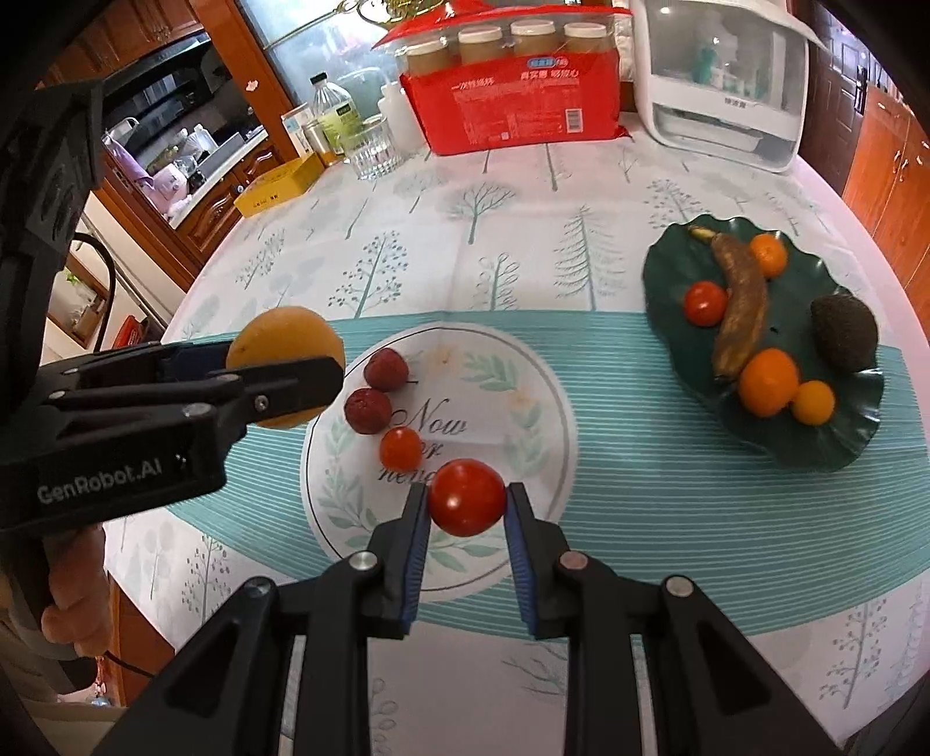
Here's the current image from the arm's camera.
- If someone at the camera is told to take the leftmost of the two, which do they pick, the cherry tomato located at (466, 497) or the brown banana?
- The cherry tomato.
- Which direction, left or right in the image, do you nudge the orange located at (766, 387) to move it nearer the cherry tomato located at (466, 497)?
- Left.
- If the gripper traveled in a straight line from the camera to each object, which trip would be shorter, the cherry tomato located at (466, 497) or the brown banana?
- The cherry tomato.
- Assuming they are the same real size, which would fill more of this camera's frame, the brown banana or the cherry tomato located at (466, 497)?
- The cherry tomato.
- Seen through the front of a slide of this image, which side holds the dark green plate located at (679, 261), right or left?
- Right.
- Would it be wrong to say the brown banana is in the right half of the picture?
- No.
